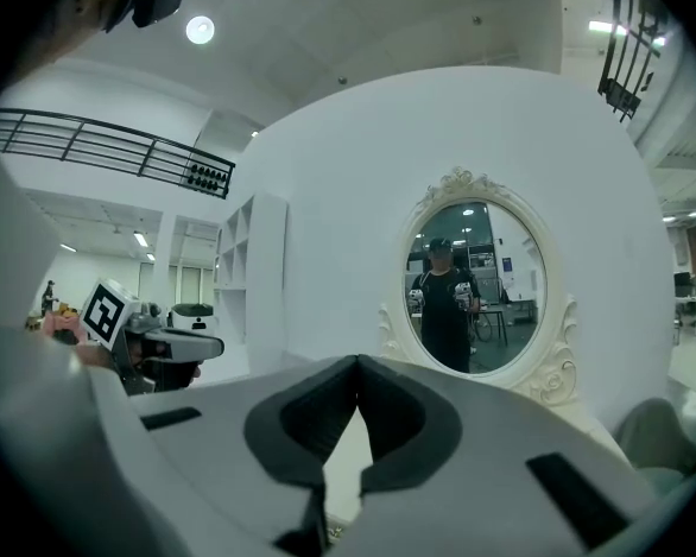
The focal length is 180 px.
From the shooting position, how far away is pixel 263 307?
1.04 metres

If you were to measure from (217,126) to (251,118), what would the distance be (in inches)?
32.19

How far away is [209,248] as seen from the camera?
3.84 meters

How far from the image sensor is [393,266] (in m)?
0.62

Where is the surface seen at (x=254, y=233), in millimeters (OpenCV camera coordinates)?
(-581, -275, 1027)

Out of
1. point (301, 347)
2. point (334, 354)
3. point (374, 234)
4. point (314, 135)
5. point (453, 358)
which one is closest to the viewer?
point (453, 358)

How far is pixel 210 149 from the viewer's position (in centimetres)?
278.3

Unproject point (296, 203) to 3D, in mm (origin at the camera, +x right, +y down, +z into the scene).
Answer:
(-355, -505, 1136)

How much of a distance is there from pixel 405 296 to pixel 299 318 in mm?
650

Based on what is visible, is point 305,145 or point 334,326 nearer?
point 334,326

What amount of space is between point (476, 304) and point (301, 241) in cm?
94.9

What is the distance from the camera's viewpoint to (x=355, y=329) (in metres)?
0.74

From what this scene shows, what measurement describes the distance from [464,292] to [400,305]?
0.21m

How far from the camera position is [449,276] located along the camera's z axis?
53.3 cm

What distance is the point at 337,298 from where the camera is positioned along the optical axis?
823 mm

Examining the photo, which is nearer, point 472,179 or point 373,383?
point 373,383

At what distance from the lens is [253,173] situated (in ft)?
6.05

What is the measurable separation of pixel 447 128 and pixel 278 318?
1336mm

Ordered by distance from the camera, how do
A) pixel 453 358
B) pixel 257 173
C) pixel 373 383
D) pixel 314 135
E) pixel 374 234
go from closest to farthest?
pixel 373 383
pixel 453 358
pixel 374 234
pixel 314 135
pixel 257 173

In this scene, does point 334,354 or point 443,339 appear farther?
point 334,354

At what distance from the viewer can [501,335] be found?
42.6cm

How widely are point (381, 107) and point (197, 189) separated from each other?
10.226ft

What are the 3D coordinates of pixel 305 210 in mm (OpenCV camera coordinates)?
(-265, -419, 1056)
